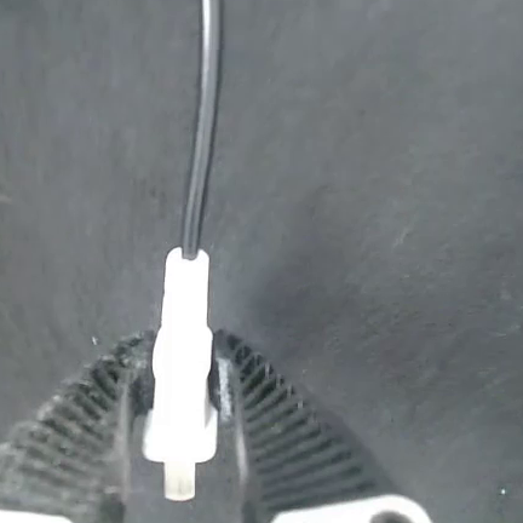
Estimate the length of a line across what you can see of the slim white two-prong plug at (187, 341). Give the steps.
Actual size ≈ 5.6 cm
Opposite edges: (175, 500), (195, 255)
Size in the image = √((195 - 175)² + (500 - 255)²) = 246 px
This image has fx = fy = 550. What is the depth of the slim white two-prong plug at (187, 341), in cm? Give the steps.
Distance = focal length × actual size / size in the image = 550 × 5.6 / 246 = 12.5 cm
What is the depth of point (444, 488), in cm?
17.5
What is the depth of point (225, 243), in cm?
15.6
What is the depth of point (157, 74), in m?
0.146
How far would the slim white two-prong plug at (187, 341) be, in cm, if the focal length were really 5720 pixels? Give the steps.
Distance = focal length × actual size / size in the image = 5720 × 5.6 / 246 = 130.2 cm
